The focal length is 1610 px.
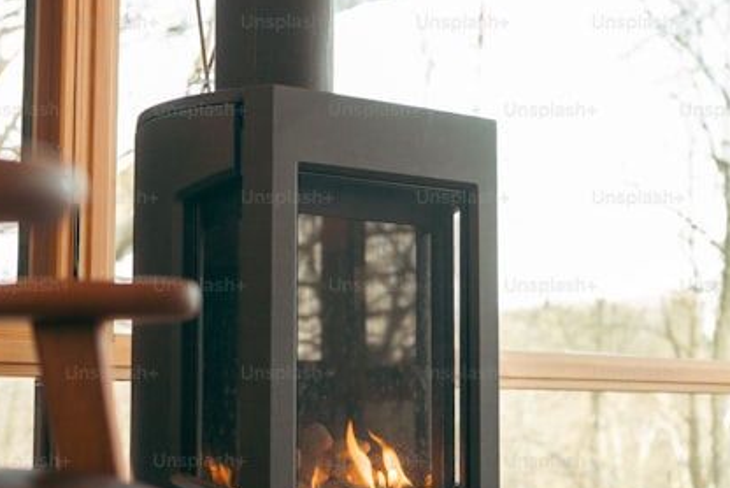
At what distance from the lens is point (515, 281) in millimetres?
3673

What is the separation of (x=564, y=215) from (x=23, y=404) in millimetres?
1507

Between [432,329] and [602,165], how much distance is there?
153cm

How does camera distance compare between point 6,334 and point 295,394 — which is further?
point 6,334

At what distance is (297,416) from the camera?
7.42ft

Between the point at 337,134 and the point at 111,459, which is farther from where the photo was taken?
the point at 337,134

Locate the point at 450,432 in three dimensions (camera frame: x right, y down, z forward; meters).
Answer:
(0.13, 0.28, 2.43)

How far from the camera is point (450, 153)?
2392 mm

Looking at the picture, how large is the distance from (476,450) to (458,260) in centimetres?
30

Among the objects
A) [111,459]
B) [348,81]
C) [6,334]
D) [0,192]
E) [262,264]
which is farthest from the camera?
[348,81]

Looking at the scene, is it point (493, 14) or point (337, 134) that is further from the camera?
point (493, 14)

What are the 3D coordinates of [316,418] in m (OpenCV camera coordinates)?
(-0.07, 0.25, 2.31)

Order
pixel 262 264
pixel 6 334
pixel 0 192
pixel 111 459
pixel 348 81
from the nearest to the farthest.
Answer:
pixel 0 192, pixel 111 459, pixel 262 264, pixel 6 334, pixel 348 81

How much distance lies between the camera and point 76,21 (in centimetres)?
291

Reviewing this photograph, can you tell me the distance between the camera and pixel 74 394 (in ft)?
4.31

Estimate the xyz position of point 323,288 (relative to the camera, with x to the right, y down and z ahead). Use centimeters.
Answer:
(-6, 7, 235)

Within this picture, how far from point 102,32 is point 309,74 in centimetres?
70

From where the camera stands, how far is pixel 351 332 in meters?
2.38

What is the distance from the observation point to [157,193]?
2386 mm

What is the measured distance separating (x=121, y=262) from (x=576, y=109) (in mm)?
1359

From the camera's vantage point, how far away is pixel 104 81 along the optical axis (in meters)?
2.93

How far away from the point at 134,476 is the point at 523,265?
1.48 m

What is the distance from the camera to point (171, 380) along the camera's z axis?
236 centimetres
